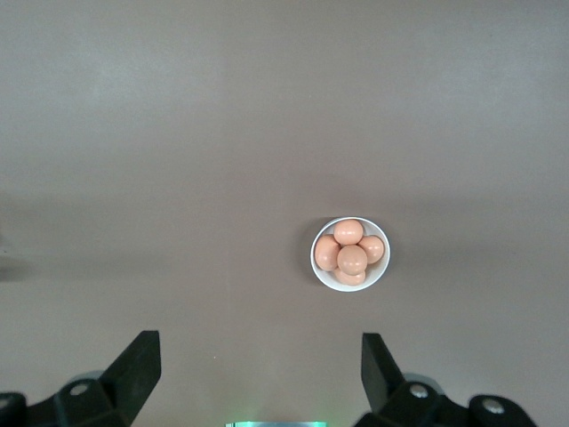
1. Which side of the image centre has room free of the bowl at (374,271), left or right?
left
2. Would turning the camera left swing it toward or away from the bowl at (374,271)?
away from
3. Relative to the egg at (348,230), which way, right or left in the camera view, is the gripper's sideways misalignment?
left
